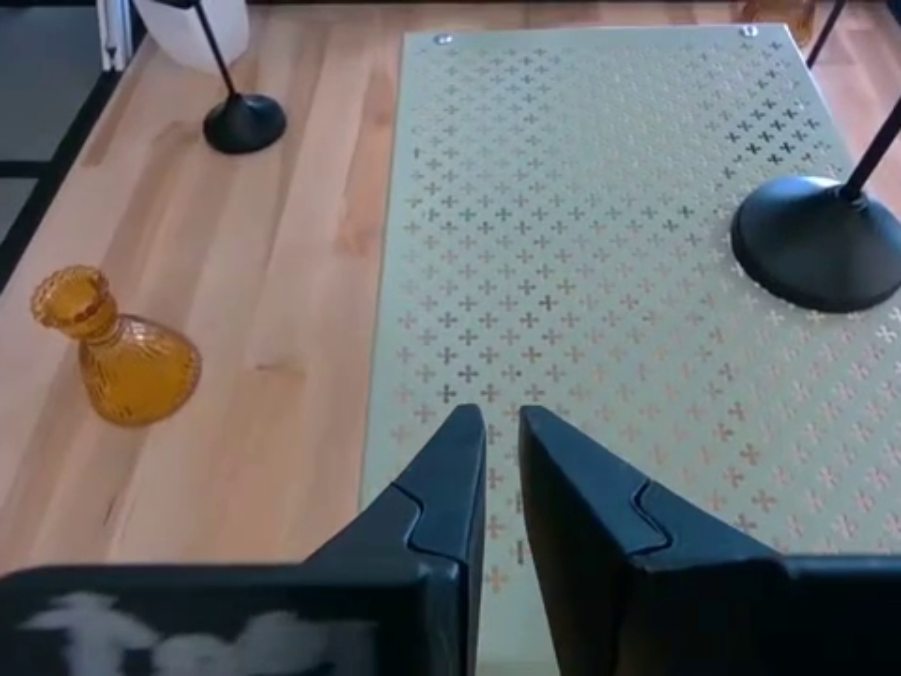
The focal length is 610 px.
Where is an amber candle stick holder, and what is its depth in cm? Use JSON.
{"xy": [139, 359], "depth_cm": 35.6}
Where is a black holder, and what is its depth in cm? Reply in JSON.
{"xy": [823, 246], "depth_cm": 23.5}
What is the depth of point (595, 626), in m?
0.071
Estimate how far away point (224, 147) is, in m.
0.497
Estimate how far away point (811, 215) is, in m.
0.240
